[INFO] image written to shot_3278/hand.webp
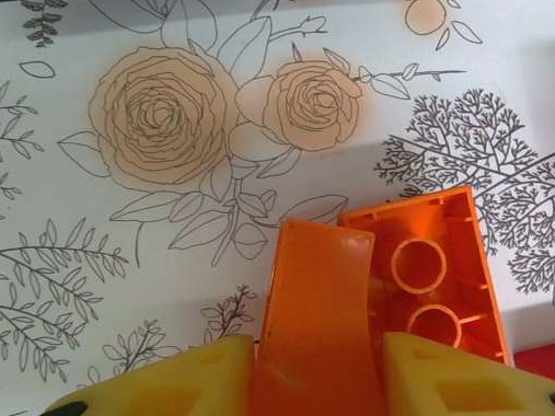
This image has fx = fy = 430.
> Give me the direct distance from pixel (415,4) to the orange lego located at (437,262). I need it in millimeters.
76
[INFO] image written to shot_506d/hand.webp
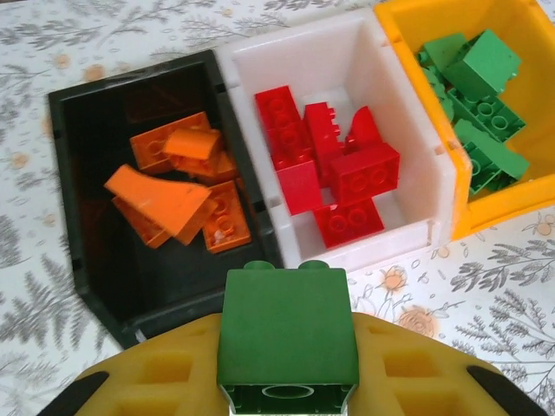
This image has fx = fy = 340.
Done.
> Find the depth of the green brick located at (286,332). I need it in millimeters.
83
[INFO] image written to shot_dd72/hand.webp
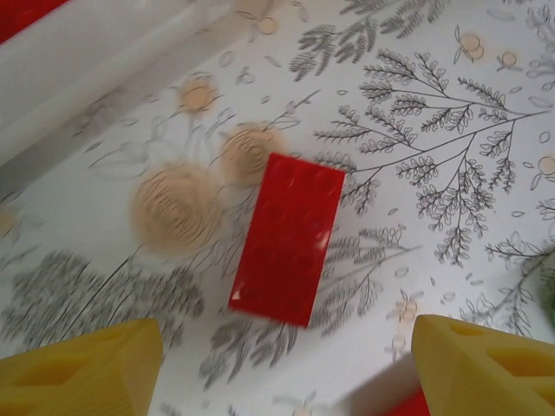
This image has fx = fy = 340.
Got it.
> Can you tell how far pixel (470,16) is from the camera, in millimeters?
165
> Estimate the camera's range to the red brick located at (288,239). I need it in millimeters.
131
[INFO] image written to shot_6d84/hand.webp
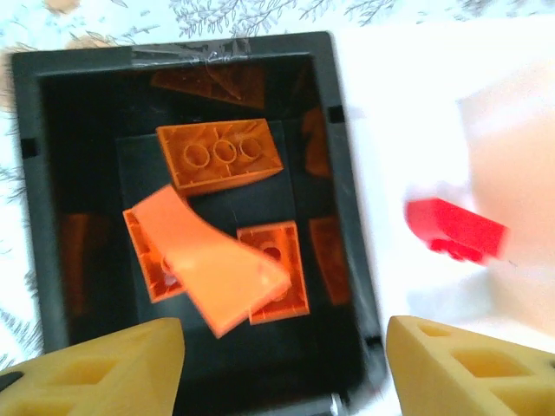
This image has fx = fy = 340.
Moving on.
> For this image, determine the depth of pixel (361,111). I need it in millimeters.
214
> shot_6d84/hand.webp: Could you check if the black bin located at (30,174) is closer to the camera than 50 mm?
No
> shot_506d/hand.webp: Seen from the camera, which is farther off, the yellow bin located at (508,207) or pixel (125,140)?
pixel (125,140)
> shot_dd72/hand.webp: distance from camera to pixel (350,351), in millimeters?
145
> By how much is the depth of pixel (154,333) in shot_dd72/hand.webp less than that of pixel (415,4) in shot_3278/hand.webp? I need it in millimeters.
29
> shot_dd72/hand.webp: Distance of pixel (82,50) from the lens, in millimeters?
114
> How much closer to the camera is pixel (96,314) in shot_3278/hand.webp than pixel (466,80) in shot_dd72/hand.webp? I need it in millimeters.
43
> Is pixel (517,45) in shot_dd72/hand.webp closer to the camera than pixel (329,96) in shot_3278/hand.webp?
No
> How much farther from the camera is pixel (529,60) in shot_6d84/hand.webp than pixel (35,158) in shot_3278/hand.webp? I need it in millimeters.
48
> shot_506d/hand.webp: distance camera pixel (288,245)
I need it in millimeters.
208
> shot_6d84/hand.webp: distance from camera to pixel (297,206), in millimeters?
195
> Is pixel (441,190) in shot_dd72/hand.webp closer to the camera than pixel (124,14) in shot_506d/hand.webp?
Yes
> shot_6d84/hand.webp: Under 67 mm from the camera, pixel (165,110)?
No
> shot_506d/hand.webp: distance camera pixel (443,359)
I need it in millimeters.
70
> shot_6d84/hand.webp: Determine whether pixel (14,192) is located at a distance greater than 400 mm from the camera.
No
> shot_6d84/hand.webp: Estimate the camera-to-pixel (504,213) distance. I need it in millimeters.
202
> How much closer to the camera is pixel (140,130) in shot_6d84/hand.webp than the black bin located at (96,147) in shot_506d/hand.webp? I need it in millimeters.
68
